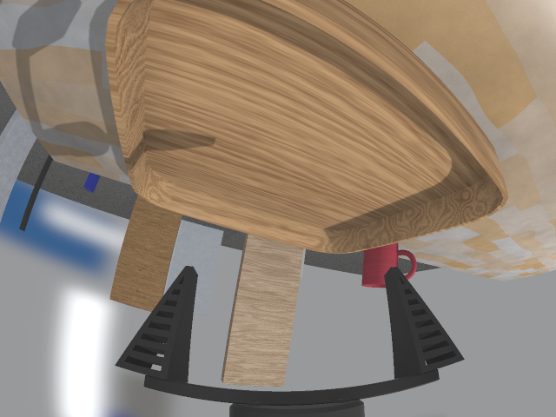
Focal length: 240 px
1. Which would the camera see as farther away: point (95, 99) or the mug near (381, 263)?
The mug near (381, 263)
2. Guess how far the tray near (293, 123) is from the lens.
About 176 millimeters
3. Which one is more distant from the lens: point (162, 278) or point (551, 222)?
Point (162, 278)
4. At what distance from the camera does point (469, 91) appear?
About 111 millimeters
